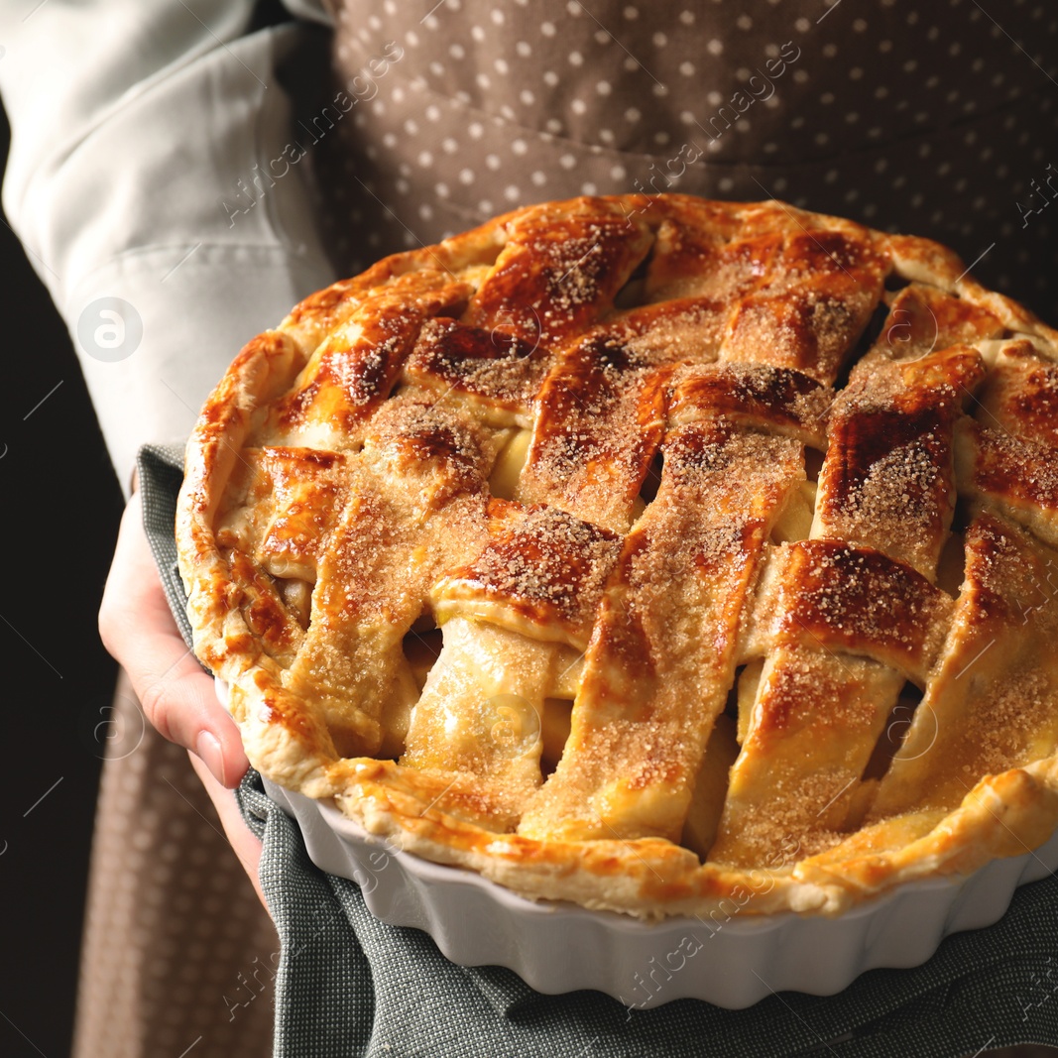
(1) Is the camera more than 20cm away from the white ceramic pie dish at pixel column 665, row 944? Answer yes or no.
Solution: Yes
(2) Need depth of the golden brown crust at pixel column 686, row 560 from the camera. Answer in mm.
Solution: Around 488mm
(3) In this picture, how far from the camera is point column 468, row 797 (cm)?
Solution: Around 45.2cm
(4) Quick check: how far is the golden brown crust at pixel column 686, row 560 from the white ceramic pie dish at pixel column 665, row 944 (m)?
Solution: Around 0.107m
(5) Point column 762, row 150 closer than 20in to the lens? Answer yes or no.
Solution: No
